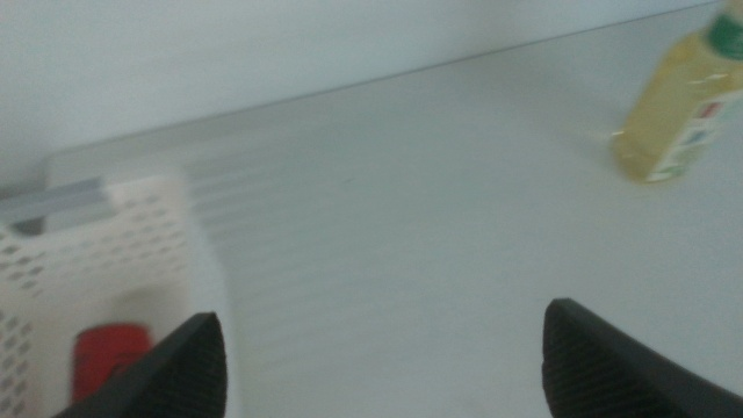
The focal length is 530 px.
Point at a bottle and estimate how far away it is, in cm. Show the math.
Position in the image: (690, 100)
Edge pixels: (661, 62), (722, 126)
Size in the image = √((722 − 661)² + (126 − 62)²) = 88 px
Real size ≈ 6.7 cm
Depth = focal length × real size ÷ size in the image = 530 × 6.7 ÷ 88 = 40.4 cm
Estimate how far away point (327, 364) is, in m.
0.421
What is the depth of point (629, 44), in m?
0.571
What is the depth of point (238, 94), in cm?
55.2
